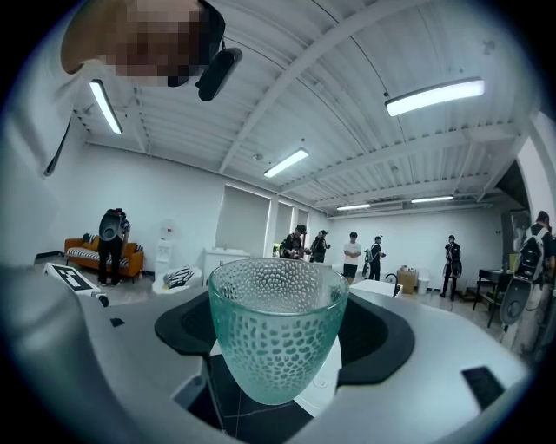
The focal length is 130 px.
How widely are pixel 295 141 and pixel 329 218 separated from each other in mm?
3830

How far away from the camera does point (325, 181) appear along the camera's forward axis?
3340mm

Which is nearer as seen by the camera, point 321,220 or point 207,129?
point 207,129

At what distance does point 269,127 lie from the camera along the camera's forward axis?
1788 mm

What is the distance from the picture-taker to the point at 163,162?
7.847ft

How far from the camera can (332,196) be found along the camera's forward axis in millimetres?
4222

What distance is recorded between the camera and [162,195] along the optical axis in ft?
7.975

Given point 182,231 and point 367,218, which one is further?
point 367,218

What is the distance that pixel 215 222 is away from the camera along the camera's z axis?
313.8 cm

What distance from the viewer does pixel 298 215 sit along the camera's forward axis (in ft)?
15.768

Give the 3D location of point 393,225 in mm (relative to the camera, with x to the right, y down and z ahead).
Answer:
(3592, 36, 3327)

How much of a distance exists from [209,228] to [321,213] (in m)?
4.256

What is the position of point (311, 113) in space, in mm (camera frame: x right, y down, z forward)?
(440, -1514, 1445)

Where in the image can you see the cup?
(276, 338)

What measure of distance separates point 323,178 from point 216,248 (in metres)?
3.095

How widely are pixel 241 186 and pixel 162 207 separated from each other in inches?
83.00

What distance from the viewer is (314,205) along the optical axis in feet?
16.139

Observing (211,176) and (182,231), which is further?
(211,176)
